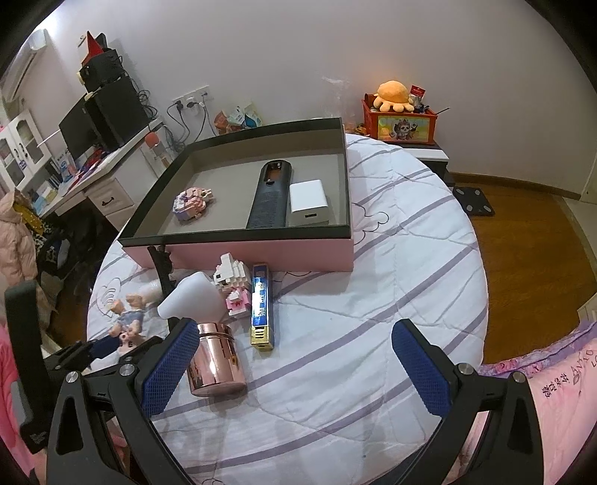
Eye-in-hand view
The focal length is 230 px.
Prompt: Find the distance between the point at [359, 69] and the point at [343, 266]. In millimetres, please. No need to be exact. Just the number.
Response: 1111

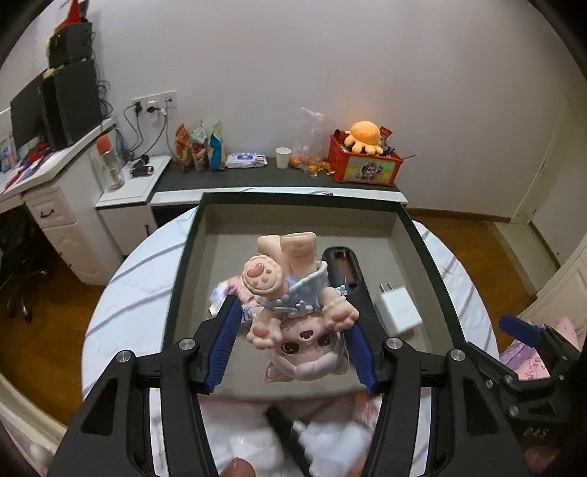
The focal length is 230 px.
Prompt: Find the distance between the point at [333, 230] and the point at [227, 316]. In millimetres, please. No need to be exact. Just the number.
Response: 250

